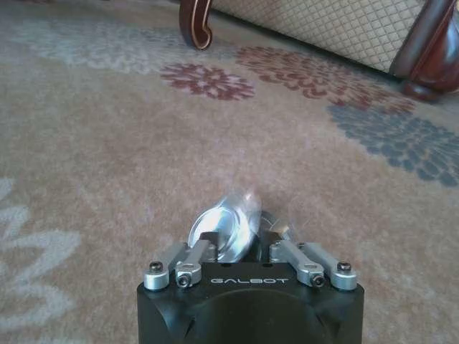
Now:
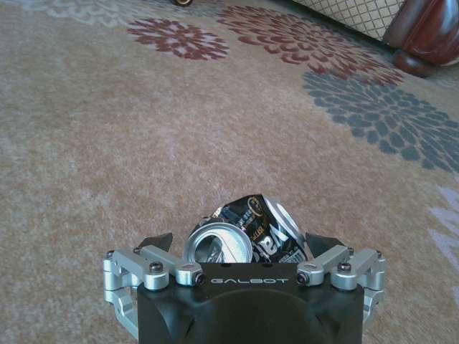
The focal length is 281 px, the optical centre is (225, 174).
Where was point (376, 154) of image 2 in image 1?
[416, 182]
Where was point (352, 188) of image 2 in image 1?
[406, 217]
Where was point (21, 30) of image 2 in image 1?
[69, 83]
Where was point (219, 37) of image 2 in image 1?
[242, 78]
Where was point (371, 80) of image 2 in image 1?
[388, 110]
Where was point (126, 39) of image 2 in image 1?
[162, 85]
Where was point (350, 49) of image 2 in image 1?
[359, 81]
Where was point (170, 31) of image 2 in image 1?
[198, 75]
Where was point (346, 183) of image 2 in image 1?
[399, 213]
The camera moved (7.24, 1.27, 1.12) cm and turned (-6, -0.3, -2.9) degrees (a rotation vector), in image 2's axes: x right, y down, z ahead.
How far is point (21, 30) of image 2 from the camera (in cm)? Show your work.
Same point in image 1: (69, 83)
Lens distortion: small
Without the rotation = (69, 83) rotated by (6, 0.3, 2.9) degrees = (70, 41)
Parallax in x = 70 − 21 = 49 px
Pixels from centre = 70 − 225 = -155 px
Depth = (focal length × move right − pixels from centre × move ahead) / parallax = (281 × 7.24 − (-155) × 1.12) / 49 = (2034.44 − (-173.6)) / 49 = 2208.04 / 49 = 45.1 cm
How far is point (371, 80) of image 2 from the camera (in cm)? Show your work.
Same point in image 1: (388, 110)
Lens distortion: small
Without the rotation = (388, 110) rotated by (6, 0.3, 2.9) degrees = (399, 87)
Parallax in x = 399 − 371 = 28 px
Pixels from centre = 399 − 225 = 174 px
Depth = (focal length × move right − pixels from centre × move ahead) / parallax = (281 × 7.24 − 174 × 1.12) / 28 = (2034.44 − 194.88) / 28 = 1839.56 / 28 = 65.7 cm
